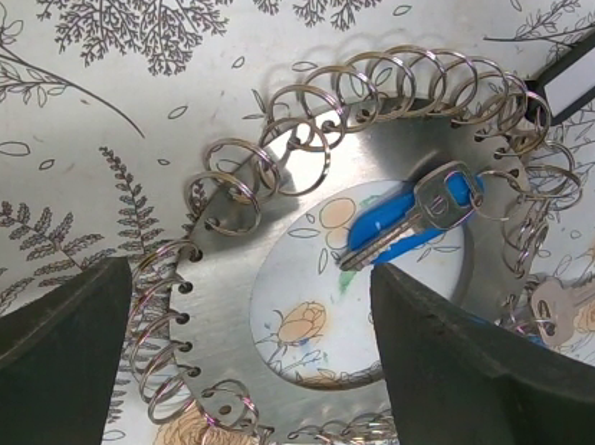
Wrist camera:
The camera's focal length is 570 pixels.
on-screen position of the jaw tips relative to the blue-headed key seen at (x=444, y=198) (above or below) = Below
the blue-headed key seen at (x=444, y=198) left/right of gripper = Right
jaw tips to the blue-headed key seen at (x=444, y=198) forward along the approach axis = 4 cm
